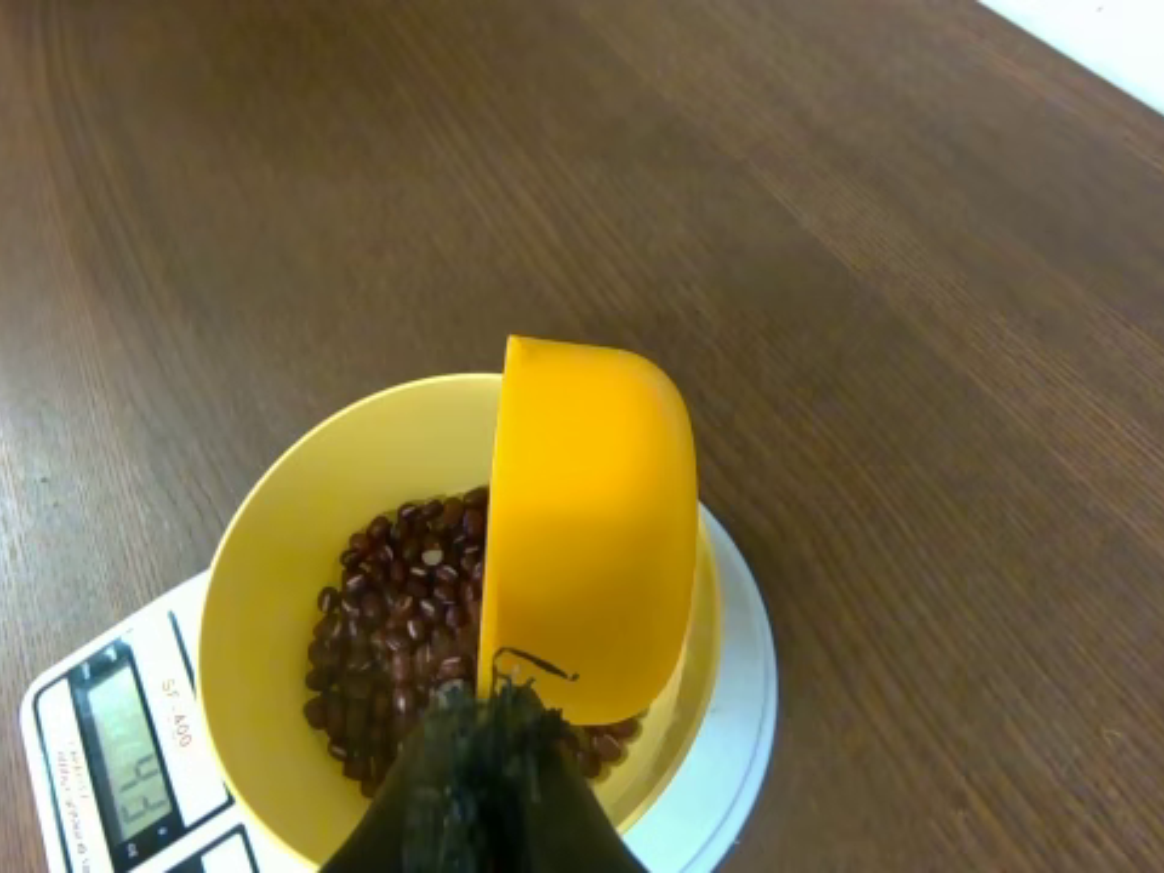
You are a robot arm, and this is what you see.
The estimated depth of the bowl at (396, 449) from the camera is 217 mm.
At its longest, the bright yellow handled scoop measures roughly 60 mm.
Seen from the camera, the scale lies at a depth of 229 mm.
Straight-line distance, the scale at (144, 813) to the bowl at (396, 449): 132 mm.
